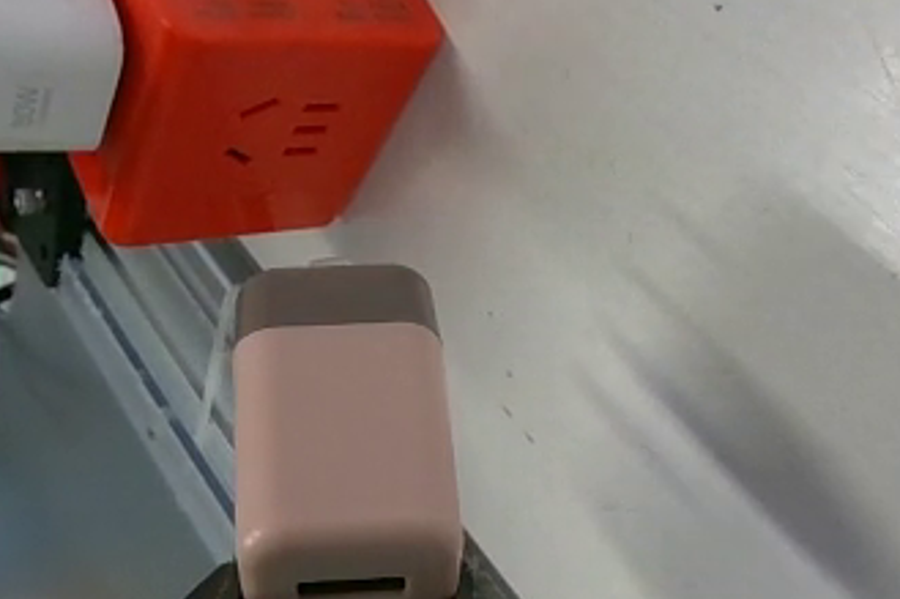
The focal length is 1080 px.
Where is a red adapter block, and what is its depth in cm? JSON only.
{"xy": [269, 80], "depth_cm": 20.2}
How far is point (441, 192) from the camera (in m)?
0.224
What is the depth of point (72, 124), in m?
0.201
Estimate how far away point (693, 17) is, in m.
0.165
